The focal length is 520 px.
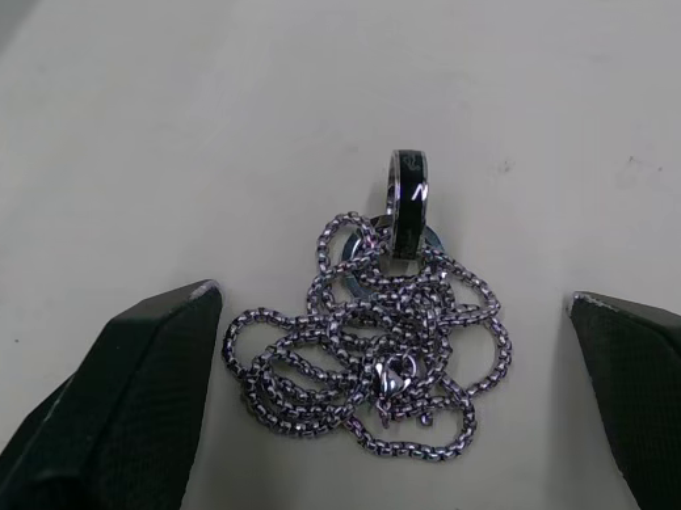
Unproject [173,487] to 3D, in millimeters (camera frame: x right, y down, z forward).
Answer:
(-24, 34, 74)

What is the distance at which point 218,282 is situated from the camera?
106mm

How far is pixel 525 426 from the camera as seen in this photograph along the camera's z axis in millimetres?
95

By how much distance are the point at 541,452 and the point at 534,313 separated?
0.090ft

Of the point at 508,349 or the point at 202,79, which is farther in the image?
the point at 202,79

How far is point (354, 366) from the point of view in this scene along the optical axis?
0.10 m

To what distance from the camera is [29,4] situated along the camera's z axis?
0.14 meters

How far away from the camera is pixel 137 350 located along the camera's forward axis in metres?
0.07

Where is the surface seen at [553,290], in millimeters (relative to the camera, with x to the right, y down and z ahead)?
(45, 8, 106)

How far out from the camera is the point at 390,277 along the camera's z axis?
0.344 ft

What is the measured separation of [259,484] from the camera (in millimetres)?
91

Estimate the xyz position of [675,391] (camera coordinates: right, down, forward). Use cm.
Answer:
(4.6, 1.9, 6.8)

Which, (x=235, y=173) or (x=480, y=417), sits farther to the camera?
(x=235, y=173)

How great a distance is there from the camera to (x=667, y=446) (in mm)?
69

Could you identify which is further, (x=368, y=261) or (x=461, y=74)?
(x=461, y=74)

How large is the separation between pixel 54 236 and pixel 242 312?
4.4 centimetres

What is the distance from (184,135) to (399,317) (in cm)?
6.6

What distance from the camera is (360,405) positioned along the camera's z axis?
0.315ft

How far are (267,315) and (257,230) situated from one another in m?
0.02

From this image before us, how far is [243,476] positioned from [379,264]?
0.05 metres

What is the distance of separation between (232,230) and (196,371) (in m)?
0.04
